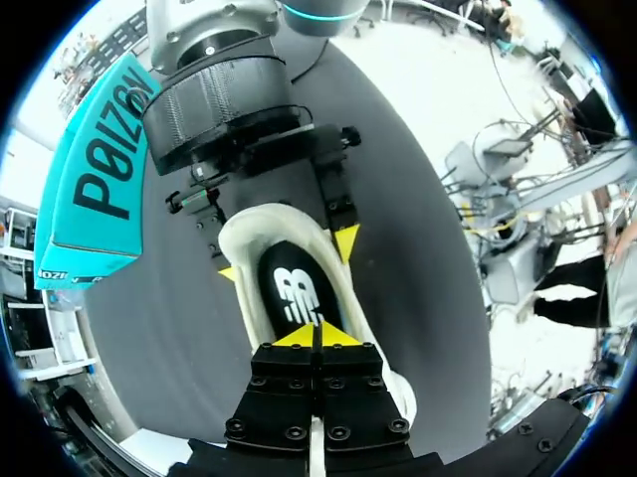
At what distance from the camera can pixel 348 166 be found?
0.719 ft

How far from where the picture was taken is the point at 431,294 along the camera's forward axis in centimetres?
19.6

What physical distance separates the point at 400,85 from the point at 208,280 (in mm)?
1609

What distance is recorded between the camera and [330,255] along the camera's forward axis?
14.9 cm

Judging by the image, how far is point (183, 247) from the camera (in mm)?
219

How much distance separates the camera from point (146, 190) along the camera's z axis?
0.24m

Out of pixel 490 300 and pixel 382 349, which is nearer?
pixel 382 349

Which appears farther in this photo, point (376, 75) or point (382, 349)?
point (376, 75)

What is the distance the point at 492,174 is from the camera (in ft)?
2.06

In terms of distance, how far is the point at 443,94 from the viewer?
3.515ft

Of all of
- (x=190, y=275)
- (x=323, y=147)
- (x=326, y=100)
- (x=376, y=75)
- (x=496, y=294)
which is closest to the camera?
(x=323, y=147)

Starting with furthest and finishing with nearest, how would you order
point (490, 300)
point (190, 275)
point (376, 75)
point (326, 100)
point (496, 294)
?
point (376, 75) → point (490, 300) → point (496, 294) → point (326, 100) → point (190, 275)

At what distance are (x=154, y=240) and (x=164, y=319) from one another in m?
0.11

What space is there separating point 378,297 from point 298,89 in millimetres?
292

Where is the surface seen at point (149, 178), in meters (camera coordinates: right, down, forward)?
(-0.270, -0.105, 0.239)

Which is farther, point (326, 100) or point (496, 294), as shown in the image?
point (496, 294)

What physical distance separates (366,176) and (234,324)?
0.22 m

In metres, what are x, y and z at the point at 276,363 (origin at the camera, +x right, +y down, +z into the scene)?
(-0.017, 0.045, 0.070)

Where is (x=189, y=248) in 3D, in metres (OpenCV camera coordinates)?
(-0.158, 0.005, 0.218)

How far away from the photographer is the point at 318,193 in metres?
0.22

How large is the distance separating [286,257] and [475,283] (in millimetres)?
213

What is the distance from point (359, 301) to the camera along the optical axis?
0.657ft

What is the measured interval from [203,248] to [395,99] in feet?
4.67
